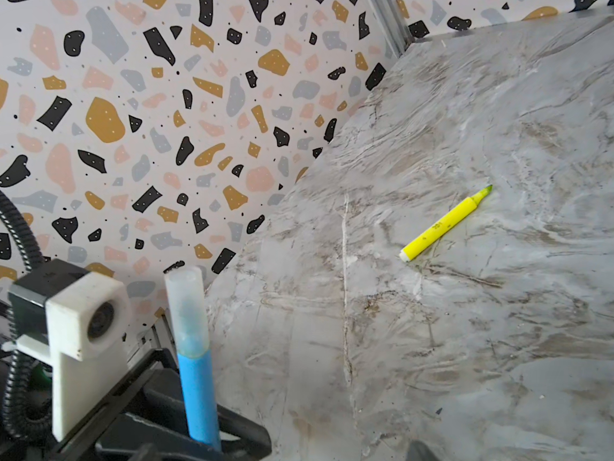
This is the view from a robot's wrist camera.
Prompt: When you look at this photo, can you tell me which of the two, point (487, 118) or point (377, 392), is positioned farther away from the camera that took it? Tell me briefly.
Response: Of point (487, 118) and point (377, 392), the more remote from the camera is point (487, 118).

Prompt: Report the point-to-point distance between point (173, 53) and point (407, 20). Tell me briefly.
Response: As the crow flies, point (173, 53) to point (407, 20) is 18.8 in.

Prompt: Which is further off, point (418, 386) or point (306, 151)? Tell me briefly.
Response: Of the pair point (418, 386) and point (306, 151), the one farther out is point (306, 151).

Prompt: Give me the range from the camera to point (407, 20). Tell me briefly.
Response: Relative to the camera, point (407, 20) sits at a depth of 30.9 in.

